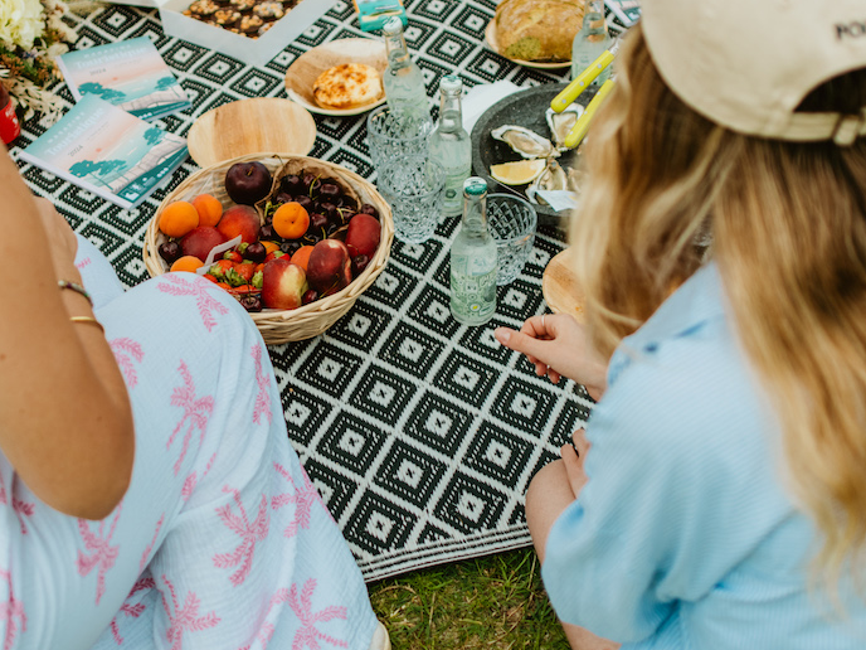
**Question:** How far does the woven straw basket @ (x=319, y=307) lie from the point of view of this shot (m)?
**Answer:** About 1.201 meters.

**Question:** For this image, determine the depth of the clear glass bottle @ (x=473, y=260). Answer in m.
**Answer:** About 1.265 meters from the camera.

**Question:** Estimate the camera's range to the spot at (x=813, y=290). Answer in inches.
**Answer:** Its depth is about 27.9 inches.

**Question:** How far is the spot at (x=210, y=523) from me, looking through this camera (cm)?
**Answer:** It's roughly 95.6 centimeters from the lens.

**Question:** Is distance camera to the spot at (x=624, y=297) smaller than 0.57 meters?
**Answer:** no

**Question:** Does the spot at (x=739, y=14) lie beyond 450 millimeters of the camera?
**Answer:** yes

